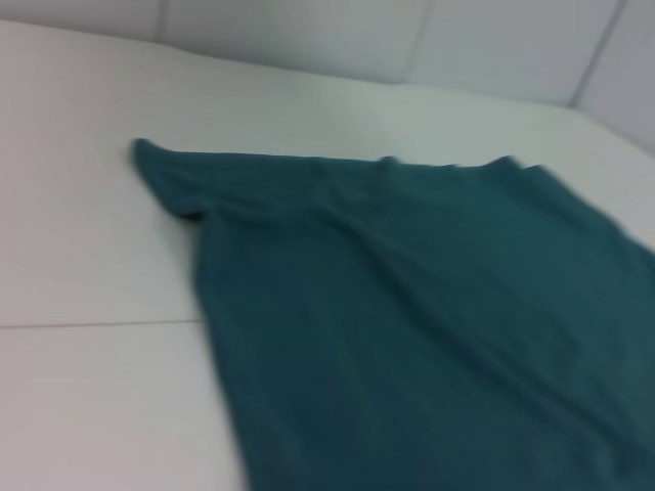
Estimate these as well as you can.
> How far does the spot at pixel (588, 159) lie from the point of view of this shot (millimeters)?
925 millimeters
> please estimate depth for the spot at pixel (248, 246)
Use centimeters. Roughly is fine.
47 centimeters
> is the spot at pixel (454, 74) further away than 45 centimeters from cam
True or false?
true
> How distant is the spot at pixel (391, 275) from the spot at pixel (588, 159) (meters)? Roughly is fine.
0.57 meters
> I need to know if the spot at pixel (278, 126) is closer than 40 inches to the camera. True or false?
true
